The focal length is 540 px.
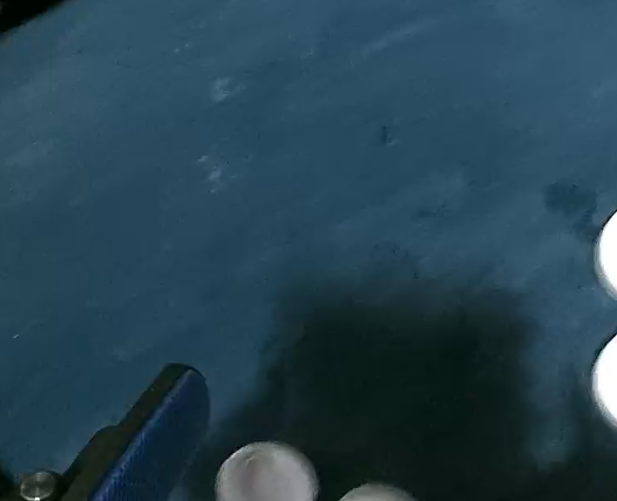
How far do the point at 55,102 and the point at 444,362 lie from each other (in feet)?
0.82

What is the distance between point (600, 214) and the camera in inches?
7.54

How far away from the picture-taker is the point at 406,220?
8.18 inches

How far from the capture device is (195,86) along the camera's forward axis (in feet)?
0.83

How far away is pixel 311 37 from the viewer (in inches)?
9.80

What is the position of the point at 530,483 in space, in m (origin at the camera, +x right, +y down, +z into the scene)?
(0.076, 0.087, 0.170)

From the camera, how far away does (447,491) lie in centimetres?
17.5

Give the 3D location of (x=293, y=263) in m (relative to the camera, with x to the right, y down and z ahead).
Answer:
(-0.006, 0.005, 0.212)

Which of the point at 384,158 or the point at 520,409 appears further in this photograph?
the point at 384,158

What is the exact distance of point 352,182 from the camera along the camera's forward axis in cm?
21.7

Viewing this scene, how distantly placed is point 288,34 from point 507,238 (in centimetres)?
14.7

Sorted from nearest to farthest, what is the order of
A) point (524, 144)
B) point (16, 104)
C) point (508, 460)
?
point (508, 460), point (524, 144), point (16, 104)

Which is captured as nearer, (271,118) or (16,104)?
(271,118)

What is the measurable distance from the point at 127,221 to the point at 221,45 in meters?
0.10

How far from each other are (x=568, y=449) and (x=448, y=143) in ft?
0.43

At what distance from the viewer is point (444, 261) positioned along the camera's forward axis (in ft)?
0.66

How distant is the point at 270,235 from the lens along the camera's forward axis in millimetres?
218

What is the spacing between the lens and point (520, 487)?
17.0 cm

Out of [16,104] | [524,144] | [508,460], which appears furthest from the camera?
[16,104]

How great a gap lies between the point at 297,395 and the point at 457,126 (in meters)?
0.13

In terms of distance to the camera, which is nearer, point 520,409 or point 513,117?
point 520,409

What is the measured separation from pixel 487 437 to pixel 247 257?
0.380 feet

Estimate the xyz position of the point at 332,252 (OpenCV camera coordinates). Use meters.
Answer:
(0.009, 0.001, 0.210)
